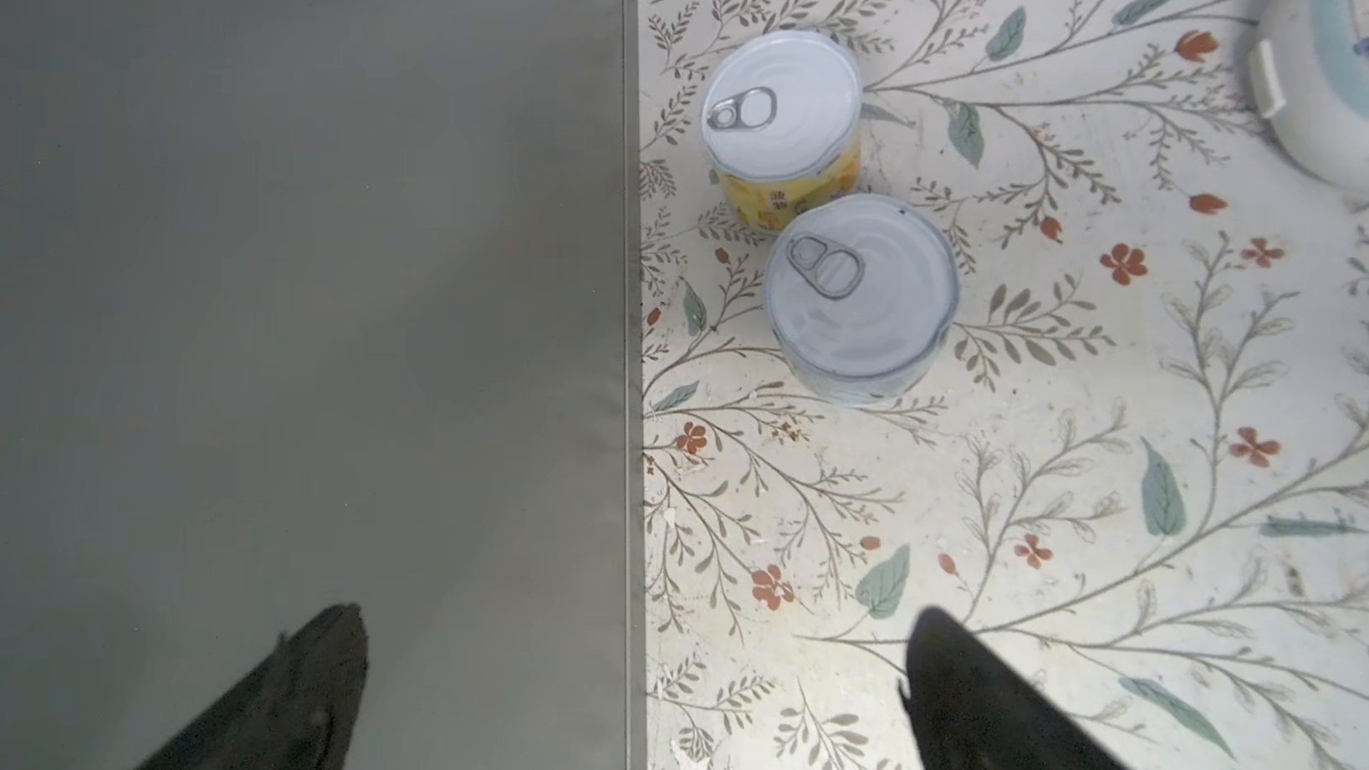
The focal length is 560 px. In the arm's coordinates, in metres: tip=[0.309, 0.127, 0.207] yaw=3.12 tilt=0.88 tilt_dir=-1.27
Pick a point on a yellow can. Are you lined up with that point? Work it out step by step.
Yellow can: at (784, 99)
Where the gripper would land if lowered vertically: (780, 573)
Gap right in the picture ≈ 0.029 m
Gap up in the picture ≈ 0.196 m
Picture right, in the arm's axes = (cos(yaw), sin(yaw)) = (cos(3.12), sin(3.12)) = (-1.000, 0.022)
Picture up, in the arm's axes = (-sin(yaw), cos(yaw)) = (-0.022, -1.000)
Move = gap right * picture right + gap up * picture up = 0.029 * (-1.000, 0.022) + 0.196 * (-0.022, -1.000) = (-0.033, -0.195) m
New position = tip + move = (0.309, 0.127) + (-0.033, -0.195) = (0.276, -0.068) m
Distance to move = sqrt((-0.033)^2 + (-0.195)^2) = 0.198 m
Lined up (within 0.02 m)? 0.198 >= 0.02, so no
